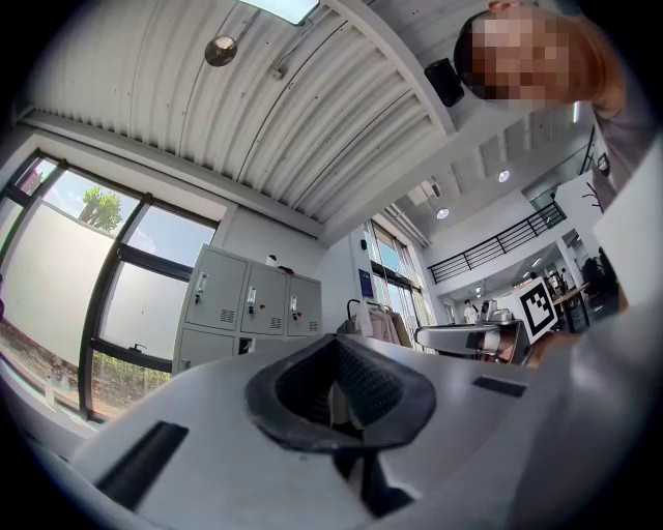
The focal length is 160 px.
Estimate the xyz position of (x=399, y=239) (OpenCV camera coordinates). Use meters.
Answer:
(2.456, -0.860, 5.510)

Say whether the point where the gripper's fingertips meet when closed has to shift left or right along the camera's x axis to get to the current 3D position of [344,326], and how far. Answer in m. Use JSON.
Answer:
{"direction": "right", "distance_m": 0.109}

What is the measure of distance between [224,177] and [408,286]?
192.55 inches

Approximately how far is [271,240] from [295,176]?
0.766 meters

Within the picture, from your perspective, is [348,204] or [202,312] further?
[348,204]

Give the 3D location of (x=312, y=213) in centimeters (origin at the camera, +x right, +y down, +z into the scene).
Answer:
(-28.0, -66.2, 204.0)

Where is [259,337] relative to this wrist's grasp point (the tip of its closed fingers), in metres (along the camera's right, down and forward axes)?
(-0.431, 0.381, 0.690)

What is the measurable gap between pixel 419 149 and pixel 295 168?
1320mm

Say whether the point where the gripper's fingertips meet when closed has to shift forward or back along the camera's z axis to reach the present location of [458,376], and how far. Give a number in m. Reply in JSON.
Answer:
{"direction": "back", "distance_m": 0.061}

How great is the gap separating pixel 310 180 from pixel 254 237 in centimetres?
88.0

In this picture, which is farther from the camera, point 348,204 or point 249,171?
point 348,204

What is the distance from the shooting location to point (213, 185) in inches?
50.70

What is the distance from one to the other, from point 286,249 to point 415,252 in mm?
5324

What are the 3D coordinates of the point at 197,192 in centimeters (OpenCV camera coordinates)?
(-140.9, -73.7, 123.8)

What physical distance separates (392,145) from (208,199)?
79.59 inches

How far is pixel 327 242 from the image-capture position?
2.194 meters

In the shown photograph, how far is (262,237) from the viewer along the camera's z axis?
63.44 inches

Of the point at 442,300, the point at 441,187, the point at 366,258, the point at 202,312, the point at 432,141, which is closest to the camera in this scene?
the point at 202,312

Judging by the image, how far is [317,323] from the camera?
1.119 m

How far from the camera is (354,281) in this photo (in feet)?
7.655

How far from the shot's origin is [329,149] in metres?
1.354

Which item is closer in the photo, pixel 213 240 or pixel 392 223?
pixel 213 240

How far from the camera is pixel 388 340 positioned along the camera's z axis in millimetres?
1677

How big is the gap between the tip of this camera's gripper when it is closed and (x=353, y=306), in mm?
1751

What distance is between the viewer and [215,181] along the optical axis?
4.311ft

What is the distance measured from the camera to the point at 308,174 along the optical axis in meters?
1.570

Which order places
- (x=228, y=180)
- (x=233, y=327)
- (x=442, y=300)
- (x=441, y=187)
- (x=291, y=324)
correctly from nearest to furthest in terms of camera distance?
(x=233, y=327) → (x=291, y=324) → (x=228, y=180) → (x=441, y=187) → (x=442, y=300)
